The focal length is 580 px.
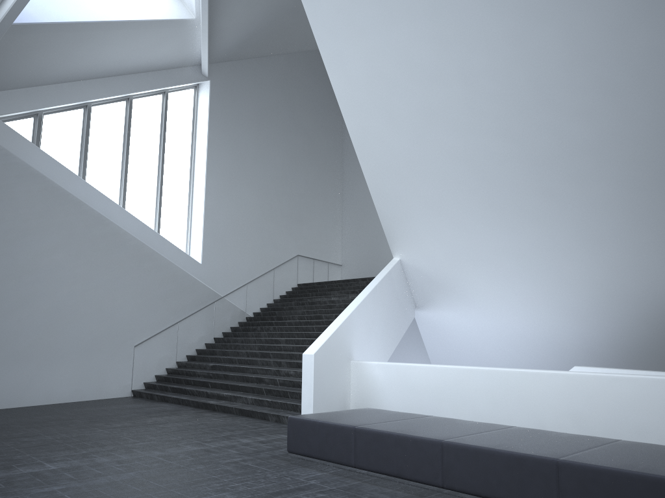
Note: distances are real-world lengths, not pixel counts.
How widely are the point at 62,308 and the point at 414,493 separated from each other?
408 inches

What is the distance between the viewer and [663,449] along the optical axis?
525cm

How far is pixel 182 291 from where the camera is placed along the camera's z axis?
16.6 metres

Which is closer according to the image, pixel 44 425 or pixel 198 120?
pixel 44 425

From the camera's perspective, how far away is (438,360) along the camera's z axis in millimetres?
18964

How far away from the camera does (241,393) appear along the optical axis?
12.5 metres

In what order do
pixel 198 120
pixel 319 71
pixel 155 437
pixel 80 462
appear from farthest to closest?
pixel 319 71
pixel 198 120
pixel 155 437
pixel 80 462

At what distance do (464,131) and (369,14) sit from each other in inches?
106

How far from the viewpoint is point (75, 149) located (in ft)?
47.6

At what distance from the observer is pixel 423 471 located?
5.63 metres

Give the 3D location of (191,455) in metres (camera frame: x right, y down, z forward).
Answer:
(-1.83, 2.69, 7.48)

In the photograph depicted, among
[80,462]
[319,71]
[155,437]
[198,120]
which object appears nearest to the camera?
[80,462]

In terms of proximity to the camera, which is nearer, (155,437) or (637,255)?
(155,437)

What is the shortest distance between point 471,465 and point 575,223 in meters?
6.68

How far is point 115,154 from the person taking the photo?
15.6 meters

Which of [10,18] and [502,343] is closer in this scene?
[10,18]

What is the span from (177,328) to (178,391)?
9.15 feet

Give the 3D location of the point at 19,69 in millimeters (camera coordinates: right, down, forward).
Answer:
(-6587, -3774, 12106)

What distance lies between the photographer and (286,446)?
26.9 feet

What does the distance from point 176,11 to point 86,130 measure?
3829mm

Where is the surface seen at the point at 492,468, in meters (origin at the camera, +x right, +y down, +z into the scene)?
(1.42, 1.95, 5.11)

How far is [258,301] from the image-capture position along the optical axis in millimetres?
19604

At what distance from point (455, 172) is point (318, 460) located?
271 inches
